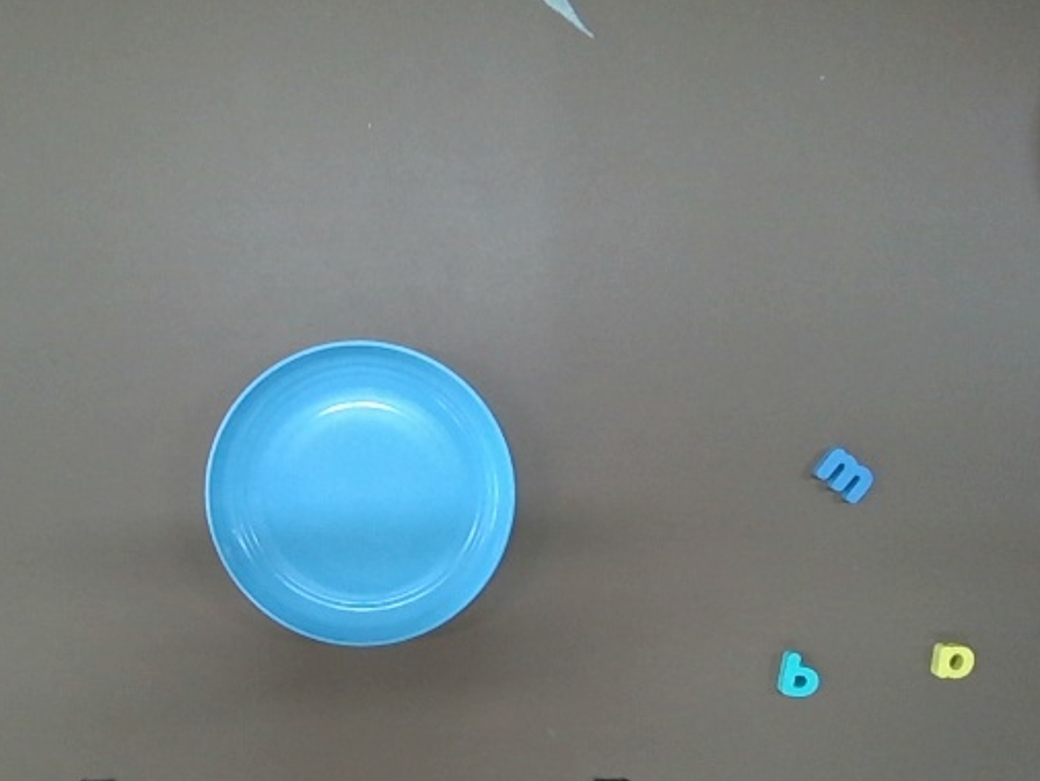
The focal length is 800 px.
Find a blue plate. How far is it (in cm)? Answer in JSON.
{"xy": [357, 481], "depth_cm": 52.8}
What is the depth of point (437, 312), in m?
0.516
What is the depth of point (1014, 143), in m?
0.505
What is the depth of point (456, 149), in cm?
50.1
